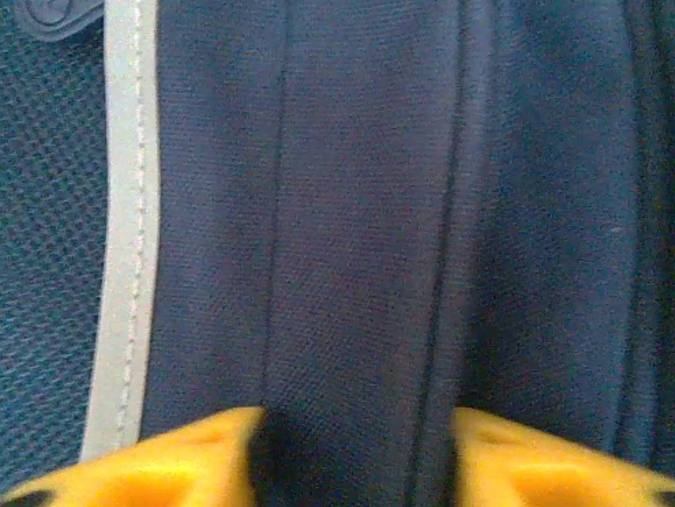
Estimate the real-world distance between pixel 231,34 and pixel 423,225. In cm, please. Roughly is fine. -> The distance is about 6 cm.
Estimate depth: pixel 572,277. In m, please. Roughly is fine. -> Somewhere near 0.10 m.
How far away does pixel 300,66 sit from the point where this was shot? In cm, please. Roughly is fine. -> Looks like 10 cm.
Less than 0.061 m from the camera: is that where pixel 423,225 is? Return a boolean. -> False
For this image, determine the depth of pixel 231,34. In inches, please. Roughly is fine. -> 4 in.
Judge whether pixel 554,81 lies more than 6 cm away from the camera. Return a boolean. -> True
